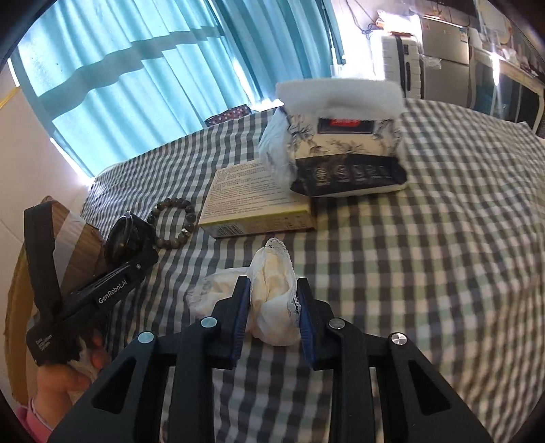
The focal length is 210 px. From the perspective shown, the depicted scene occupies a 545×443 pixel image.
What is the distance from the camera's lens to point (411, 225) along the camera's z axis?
0.138 m

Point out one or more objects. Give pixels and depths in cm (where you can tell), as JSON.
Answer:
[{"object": "crumpled white lace-edged wad", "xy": [273, 290]}, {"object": "flat carton", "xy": [259, 201], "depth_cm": 16.5}, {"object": "tissue pack", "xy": [344, 150], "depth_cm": 14.1}]

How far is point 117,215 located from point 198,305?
0.294 metres

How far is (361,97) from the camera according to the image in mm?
122

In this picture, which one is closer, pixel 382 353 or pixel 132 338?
pixel 382 353

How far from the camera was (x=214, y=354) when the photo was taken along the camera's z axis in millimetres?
64

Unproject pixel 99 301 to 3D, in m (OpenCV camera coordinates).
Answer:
(-0.132, 0.055, 0.113)

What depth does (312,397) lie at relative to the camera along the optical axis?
0.106m

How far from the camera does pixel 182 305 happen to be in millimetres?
174

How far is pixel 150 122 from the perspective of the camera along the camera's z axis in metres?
0.810

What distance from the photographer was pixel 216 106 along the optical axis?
4.457 feet

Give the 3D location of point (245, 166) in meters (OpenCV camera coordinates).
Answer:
(-0.026, -0.060, 0.198)

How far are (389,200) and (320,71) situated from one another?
1.785 meters

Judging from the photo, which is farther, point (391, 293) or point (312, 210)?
point (312, 210)

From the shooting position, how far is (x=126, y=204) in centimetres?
31.1

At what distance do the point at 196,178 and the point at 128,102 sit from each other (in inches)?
34.06

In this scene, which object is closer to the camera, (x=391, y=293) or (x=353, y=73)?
(x=391, y=293)

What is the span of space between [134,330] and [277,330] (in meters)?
0.178
